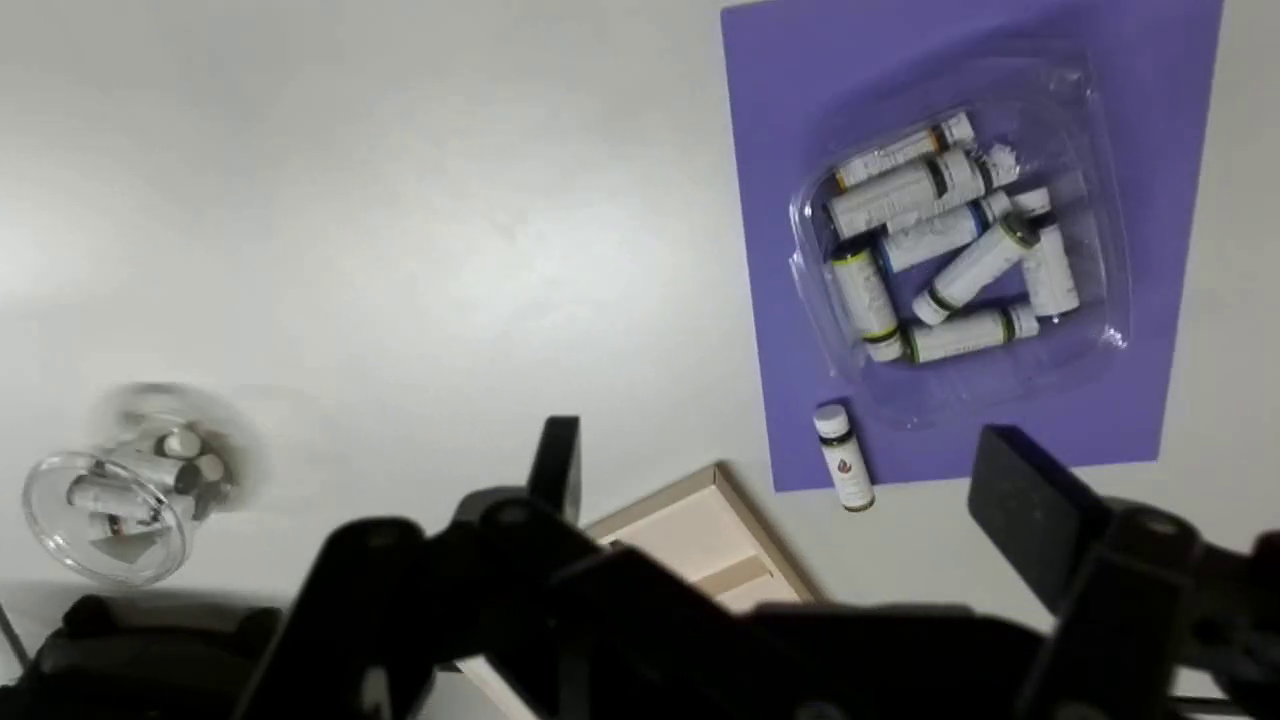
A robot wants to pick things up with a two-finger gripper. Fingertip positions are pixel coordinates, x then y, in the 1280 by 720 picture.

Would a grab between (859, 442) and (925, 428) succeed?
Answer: No

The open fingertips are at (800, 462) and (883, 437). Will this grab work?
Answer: Yes

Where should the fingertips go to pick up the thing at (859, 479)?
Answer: [[811, 460], [873, 443]]

